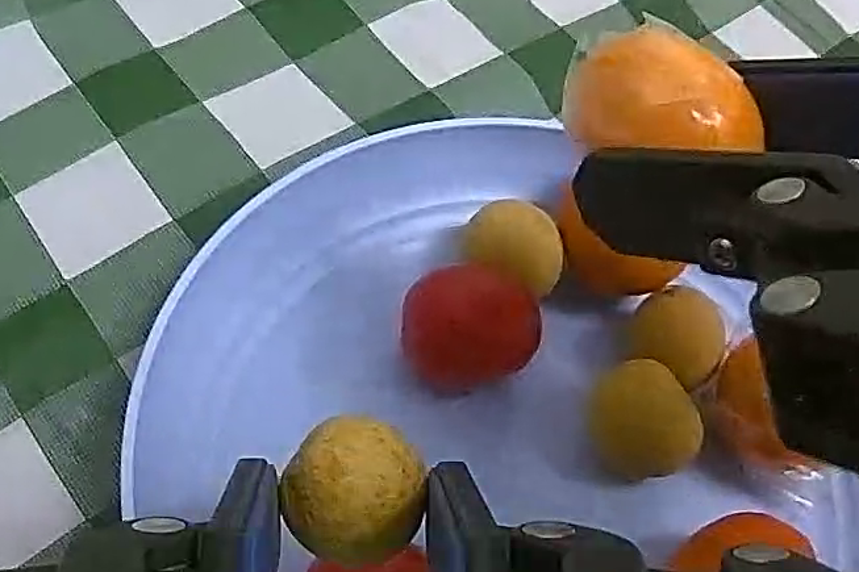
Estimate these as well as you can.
Pushing the plate located at (278, 334) from its left side in the image, would it travel toward the middle or the edge of the photo?
=> The middle
Would you need to subtract from the plate located at (278, 334)'s x-coordinate to reach the centre's x?
=> No
